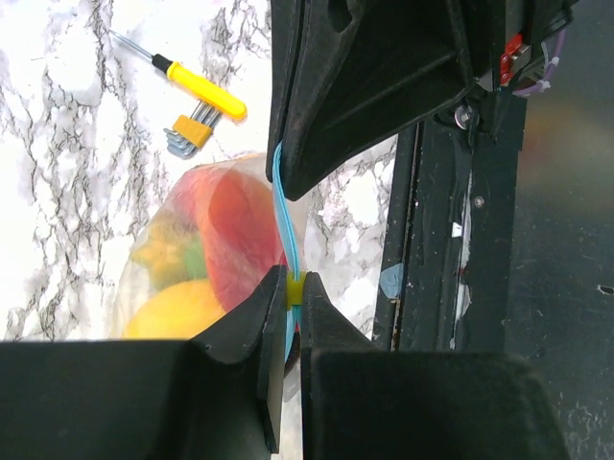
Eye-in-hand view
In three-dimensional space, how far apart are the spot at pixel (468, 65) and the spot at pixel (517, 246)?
37.0cm

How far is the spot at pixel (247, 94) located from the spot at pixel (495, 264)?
32.9cm

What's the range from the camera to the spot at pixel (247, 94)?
38.5cm

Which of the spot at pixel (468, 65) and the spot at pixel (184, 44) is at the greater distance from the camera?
the spot at pixel (184, 44)

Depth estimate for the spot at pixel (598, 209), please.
45.4cm

